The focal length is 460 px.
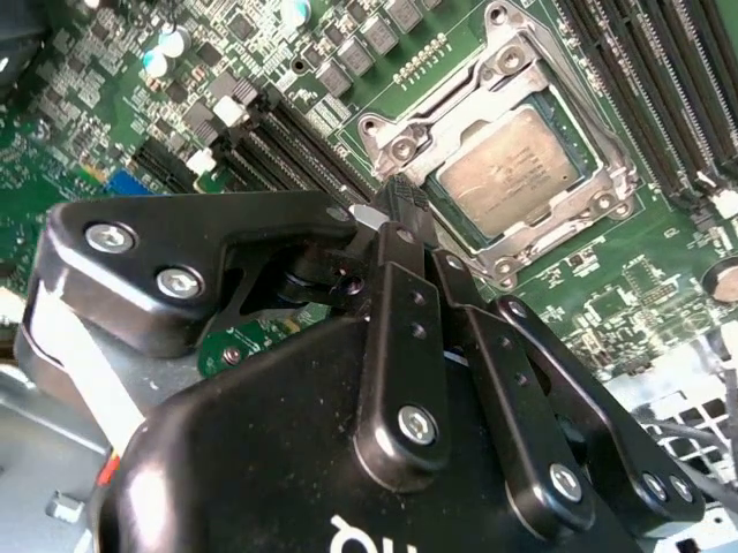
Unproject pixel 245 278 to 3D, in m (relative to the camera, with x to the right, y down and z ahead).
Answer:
(-0.027, 0.001, 0.100)

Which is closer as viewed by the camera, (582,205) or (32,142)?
(32,142)

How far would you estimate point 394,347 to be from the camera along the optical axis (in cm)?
8.1

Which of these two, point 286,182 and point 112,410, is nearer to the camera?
point 112,410

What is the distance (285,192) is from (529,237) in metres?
0.119

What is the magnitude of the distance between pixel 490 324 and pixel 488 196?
8.9 centimetres

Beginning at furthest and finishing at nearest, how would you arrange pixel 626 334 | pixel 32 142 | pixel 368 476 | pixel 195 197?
1. pixel 626 334
2. pixel 32 142
3. pixel 195 197
4. pixel 368 476

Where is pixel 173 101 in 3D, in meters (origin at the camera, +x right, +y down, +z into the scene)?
(-0.071, -0.064, 0.168)

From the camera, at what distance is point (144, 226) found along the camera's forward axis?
3.19 inches

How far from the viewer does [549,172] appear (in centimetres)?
17.5

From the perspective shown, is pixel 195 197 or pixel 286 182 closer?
pixel 195 197

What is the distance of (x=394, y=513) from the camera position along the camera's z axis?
0.204 ft

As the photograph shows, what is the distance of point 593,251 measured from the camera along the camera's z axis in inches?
8.06

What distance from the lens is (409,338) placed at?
3.37 inches

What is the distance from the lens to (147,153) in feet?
0.556

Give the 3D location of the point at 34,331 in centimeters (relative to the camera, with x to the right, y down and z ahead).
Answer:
(-5.9, 1.0, 8.0)

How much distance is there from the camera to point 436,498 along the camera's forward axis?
0.067 metres

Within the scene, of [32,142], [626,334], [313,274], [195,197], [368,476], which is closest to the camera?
[368,476]

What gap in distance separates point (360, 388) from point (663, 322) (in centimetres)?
21.4

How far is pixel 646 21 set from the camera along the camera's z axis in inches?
5.92

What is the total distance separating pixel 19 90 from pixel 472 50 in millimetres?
164

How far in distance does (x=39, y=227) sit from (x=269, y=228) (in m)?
0.092

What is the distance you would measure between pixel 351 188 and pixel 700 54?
0.430 ft
